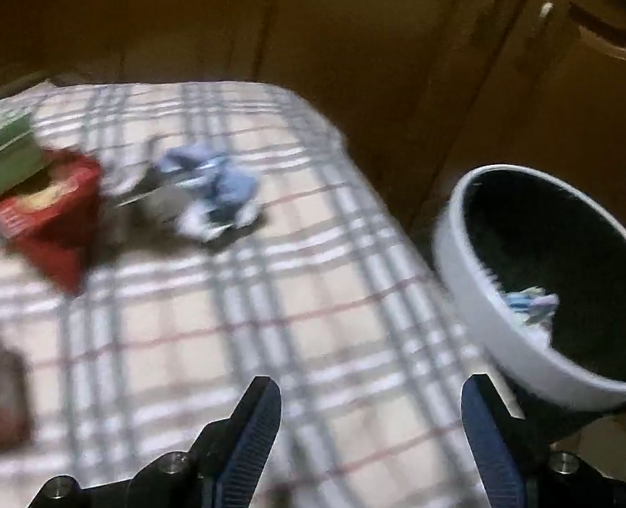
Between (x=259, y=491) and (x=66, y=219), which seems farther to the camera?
(x=66, y=219)

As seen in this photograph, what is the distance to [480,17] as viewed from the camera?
0.486 meters

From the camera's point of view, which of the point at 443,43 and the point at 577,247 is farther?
the point at 443,43

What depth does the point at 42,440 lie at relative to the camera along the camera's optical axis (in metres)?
0.132

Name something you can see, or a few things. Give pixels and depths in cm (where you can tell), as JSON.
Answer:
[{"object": "green box", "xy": [1, 160]}, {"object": "red packet", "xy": [51, 221], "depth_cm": 16.5}, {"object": "crumpled blue-grey wrapper", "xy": [206, 190], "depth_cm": 20.8}, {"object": "crumpled blue-white paper", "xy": [531, 303], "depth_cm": 33.9}]

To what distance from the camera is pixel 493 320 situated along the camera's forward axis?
0.665ft

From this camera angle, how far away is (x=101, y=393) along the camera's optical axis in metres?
0.152

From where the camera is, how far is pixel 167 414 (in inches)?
6.01

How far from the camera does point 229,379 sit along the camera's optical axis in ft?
0.553

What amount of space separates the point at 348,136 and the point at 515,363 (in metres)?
0.592

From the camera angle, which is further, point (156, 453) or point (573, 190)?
point (573, 190)

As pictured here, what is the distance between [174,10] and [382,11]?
47.4 cm

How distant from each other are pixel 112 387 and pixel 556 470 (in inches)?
6.39

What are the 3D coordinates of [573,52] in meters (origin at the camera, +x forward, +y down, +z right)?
(0.442, -0.288, 0.346)

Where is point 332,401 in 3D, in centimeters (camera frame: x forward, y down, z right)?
(17.4, 6.4, 0.8)

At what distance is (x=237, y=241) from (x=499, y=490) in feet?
0.597

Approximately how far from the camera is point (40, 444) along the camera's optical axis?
0.426 ft

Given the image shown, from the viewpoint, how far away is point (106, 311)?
0.584 feet
